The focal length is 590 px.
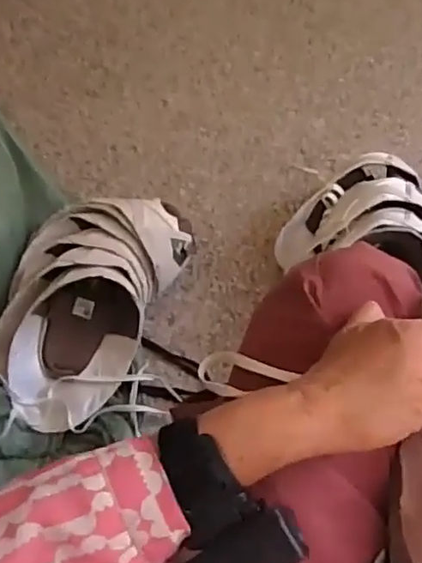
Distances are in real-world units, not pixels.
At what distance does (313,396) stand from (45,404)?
0.607 m

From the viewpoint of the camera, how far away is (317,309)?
40.0cm

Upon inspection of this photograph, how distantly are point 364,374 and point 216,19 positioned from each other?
1042 mm

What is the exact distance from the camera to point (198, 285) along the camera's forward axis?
92.2 centimetres

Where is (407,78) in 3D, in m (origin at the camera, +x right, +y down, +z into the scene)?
(0.376, -0.385, 1.092)

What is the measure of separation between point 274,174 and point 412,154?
0.244 metres

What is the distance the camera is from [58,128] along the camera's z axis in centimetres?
109.2

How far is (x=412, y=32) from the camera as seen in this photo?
114.1cm

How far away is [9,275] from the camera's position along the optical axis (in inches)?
34.18

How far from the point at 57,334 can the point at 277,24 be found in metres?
0.744

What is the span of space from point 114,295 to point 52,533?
1.991 ft

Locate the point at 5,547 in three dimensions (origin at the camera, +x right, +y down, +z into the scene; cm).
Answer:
(-9.1, 12.0, 27.4)

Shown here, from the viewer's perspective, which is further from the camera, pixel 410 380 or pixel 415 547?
pixel 415 547

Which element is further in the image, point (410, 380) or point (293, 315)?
point (293, 315)

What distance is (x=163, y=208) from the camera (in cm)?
86.9

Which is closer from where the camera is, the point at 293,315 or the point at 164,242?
the point at 293,315

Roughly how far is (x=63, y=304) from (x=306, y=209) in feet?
1.247

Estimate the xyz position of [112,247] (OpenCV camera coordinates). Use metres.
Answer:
(-0.131, -0.045, 0.828)

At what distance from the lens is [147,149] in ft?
3.459

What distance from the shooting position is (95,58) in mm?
1156

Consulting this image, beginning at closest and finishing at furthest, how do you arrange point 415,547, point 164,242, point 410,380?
point 410,380
point 415,547
point 164,242

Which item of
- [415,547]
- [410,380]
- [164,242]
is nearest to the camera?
[410,380]

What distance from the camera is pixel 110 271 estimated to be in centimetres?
79.6
